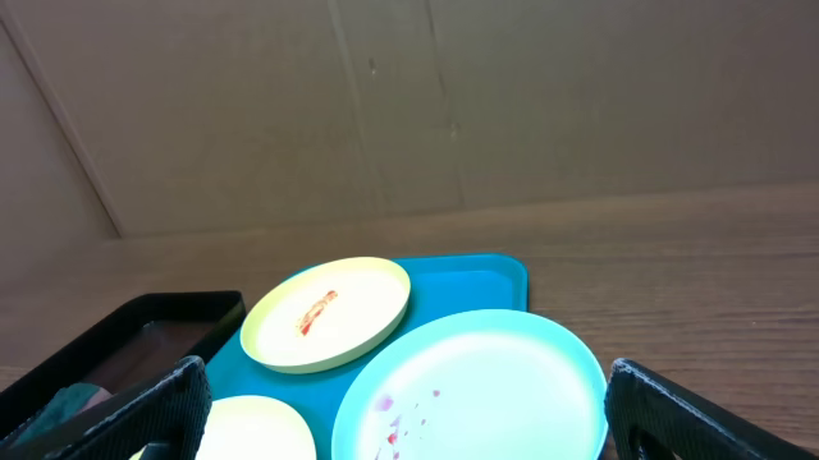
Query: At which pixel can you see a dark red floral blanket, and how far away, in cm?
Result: can't see any dark red floral blanket
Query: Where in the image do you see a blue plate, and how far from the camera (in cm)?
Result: (480, 382), 31 cm
